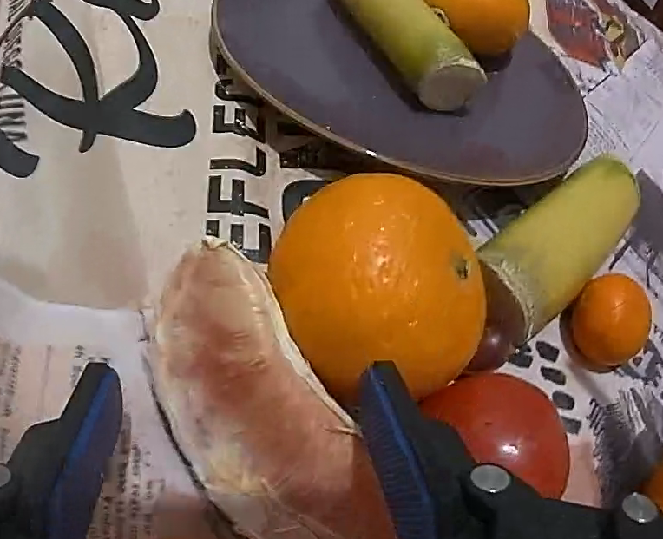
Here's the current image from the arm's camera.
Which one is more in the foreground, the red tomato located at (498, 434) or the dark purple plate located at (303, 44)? The red tomato
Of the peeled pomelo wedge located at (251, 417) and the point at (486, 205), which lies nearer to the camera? The peeled pomelo wedge located at (251, 417)
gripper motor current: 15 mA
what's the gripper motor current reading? 15 mA
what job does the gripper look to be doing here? Probably picking up fruit
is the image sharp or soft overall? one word Soft
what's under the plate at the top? The plate is sitting on a printed, newspaper-style covering.
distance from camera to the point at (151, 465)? ~5 inches
